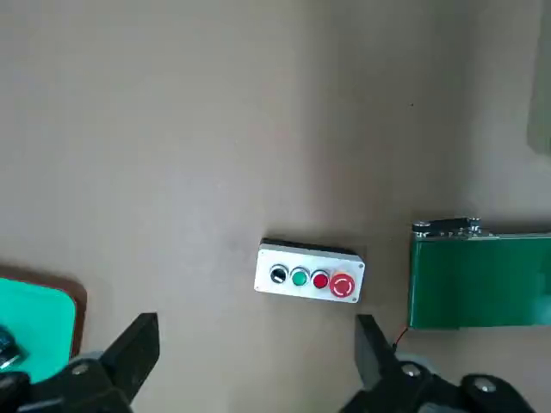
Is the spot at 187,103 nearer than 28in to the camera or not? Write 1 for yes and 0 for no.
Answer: 1
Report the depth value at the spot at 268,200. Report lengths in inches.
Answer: It's about 22.7in away.
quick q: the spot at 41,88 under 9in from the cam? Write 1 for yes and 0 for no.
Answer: 0
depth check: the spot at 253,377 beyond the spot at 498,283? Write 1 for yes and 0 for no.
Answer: 1
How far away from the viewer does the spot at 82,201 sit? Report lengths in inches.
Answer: Its depth is about 22.6in.
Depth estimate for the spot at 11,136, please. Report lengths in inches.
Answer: Roughly 21.8in.
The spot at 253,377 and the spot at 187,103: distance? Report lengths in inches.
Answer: Estimated: 20.3in.
